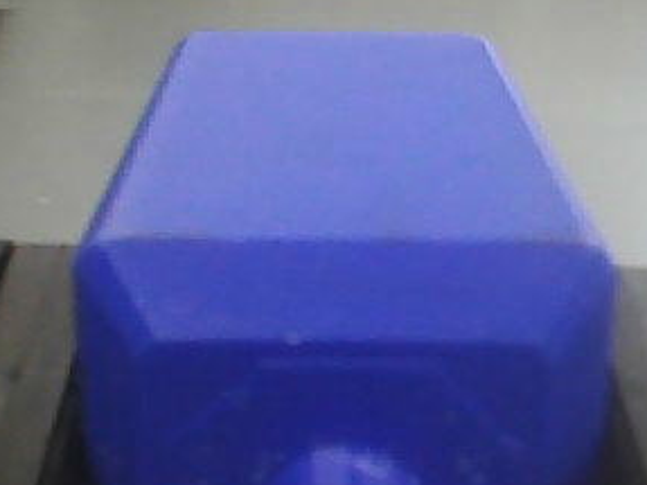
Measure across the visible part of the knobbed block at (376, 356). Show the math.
True size ≈ 4.3 cm
Opposite edges: (80, 356), (609, 356)
Apparent size = 609 - 80 = 529 px
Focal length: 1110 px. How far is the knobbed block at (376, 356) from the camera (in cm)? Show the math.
Depth = focal length · true size / apparent size = 1110 · 4.3 / 529 = 9.0 cm
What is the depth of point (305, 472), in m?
0.084
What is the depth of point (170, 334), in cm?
8.3
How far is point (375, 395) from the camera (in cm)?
8.4
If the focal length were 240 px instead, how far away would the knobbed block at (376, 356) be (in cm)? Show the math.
Depth = focal length · true size / apparent size = 240 · 4.3 / 529 = 2.0 cm
